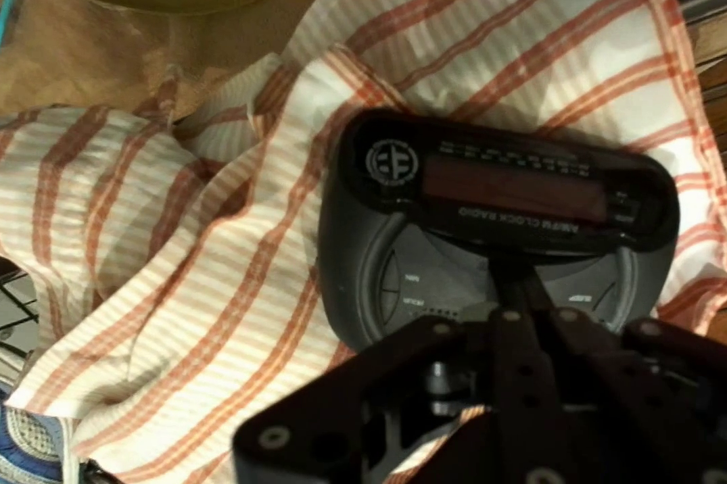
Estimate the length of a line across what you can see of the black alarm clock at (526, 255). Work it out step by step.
Actual size ≈ 13.6 cm
Edges: (319, 221), (665, 279)
Size in the image = √((665 - 319)² + (279 - 221)²) = 351 px
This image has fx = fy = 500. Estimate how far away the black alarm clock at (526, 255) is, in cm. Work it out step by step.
Depth = focal length × actual size / size in the image = 500 × 13.6 / 351 = 19.4 cm
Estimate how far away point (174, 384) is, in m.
0.20
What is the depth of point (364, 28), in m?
0.20
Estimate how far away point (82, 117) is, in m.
0.21
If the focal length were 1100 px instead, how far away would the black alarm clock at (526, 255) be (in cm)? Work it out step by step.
Depth = focal length × actual size / size in the image = 1100 × 13.6 / 351 = 42.6 cm
